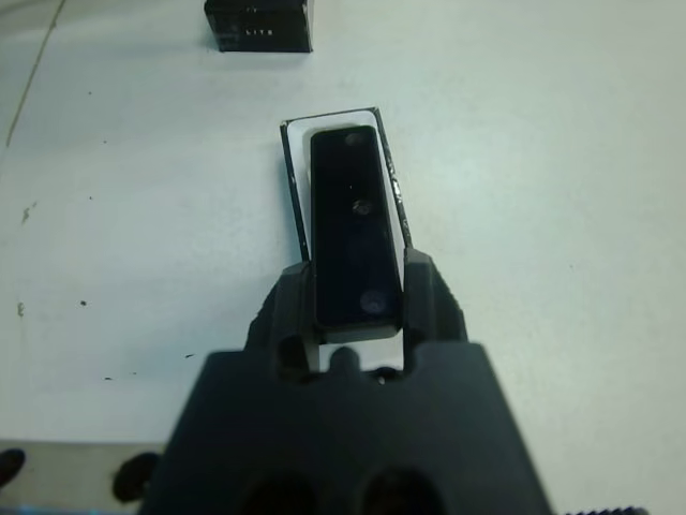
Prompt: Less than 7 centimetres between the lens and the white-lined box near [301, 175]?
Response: no

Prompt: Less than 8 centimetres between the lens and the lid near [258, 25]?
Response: no

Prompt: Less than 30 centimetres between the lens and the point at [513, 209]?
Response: yes

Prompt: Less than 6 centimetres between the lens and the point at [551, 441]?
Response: no

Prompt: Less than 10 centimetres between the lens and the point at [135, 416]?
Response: no

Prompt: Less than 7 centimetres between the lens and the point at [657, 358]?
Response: no

